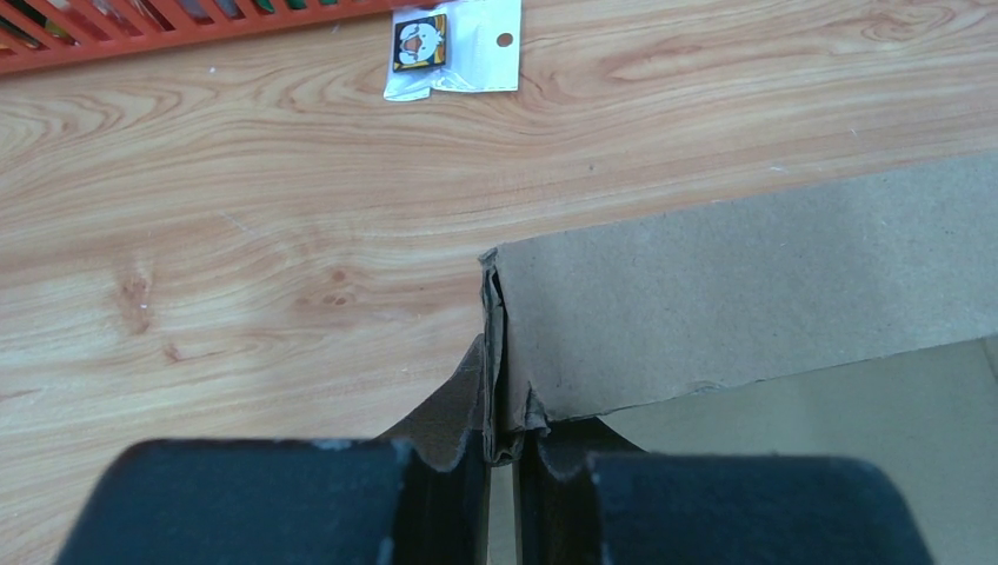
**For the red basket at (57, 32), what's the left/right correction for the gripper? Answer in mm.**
Looks like 200 millimeters left.

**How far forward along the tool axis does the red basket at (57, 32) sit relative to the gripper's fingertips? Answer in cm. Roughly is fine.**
15 centimeters from the fingertips.

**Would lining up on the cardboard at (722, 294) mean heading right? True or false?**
True.

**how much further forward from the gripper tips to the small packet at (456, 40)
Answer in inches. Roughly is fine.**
The small packet at (456, 40): 6 inches.

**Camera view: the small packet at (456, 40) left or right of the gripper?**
Pretty sure it's left.

